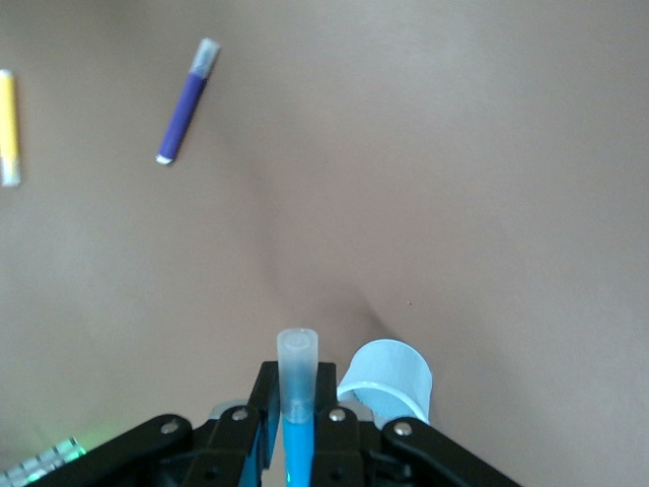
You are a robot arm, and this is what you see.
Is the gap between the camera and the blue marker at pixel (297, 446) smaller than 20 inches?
yes
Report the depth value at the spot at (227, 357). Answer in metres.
0.440 metres
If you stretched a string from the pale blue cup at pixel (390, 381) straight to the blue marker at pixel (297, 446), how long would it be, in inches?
5.9 inches
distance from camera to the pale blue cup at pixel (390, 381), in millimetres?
299 millimetres
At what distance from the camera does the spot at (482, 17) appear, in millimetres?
322 millimetres
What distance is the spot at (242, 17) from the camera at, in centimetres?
37.9 centimetres
